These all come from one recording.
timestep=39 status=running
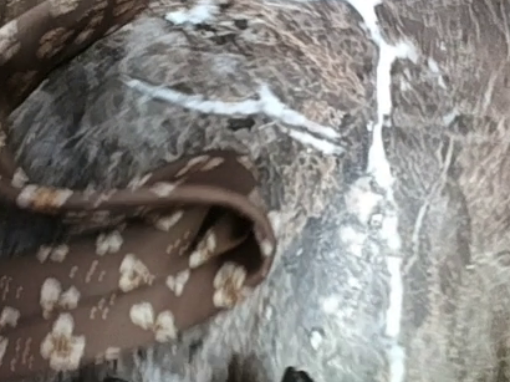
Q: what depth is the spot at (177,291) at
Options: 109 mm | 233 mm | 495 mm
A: 109 mm
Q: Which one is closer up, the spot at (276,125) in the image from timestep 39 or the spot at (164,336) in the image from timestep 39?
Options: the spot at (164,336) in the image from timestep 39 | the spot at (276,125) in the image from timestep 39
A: the spot at (164,336) in the image from timestep 39
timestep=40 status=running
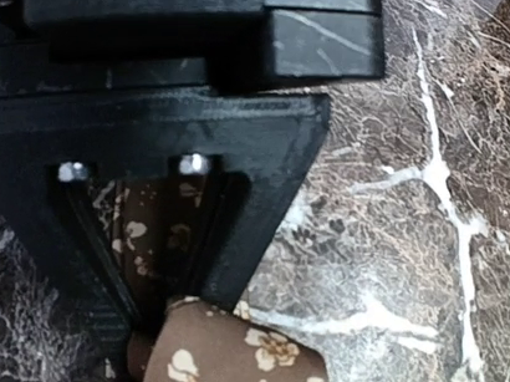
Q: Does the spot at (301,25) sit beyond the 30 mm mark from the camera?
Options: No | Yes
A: Yes
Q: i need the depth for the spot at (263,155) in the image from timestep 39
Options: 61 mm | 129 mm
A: 129 mm
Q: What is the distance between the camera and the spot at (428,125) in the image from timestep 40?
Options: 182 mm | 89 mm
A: 182 mm
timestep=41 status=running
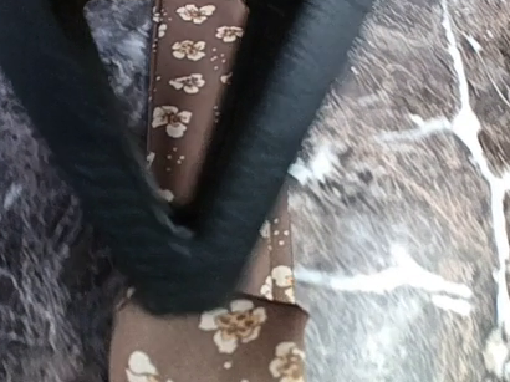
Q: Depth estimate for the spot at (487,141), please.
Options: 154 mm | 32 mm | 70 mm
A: 154 mm
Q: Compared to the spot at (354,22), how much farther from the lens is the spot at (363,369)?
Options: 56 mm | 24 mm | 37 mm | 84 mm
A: 56 mm
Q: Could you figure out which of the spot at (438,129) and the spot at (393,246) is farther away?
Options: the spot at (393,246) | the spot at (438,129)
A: the spot at (438,129)
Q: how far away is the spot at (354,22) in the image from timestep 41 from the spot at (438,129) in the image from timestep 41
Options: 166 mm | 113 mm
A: 113 mm
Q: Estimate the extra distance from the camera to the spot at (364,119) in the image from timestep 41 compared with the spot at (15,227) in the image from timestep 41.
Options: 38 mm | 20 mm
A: 38 mm
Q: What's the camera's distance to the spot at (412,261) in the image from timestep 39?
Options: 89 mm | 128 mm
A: 128 mm
